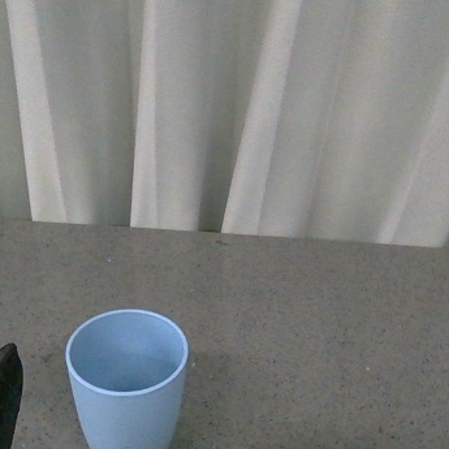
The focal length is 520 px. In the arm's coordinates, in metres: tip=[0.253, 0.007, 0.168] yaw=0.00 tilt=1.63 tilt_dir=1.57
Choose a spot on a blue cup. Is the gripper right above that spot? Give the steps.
Blue cup: pixel (126, 357)
Going straight down, the gripper lands: below the picture
Offset right in the picture ≈ -0.046 m
Offset up in the picture ≈ 0.230 m
Picture right, in the arm's axes = (cos(yaw), sin(yaw)) = (cos(0.00), sin(0.00)) = (1.000, 0.000)
Picture up, in the arm's axes = (-sin(yaw), cos(yaw)) = (0.000, 1.000)
Move = offset right · picture right + offset up · picture up = -0.046 · (1.000, 0.000) + 0.230 · (0.000, 1.000) = (-0.046, 0.230) m
New position = tip + move = (0.253, 0.007) + (-0.046, 0.230) = (0.207, 0.237) m
Distance to move = √((-0.046)² + 0.230²) = 0.235 m
Lined up (within 0.02 m)? 0.235 ≥ 0.02, so no
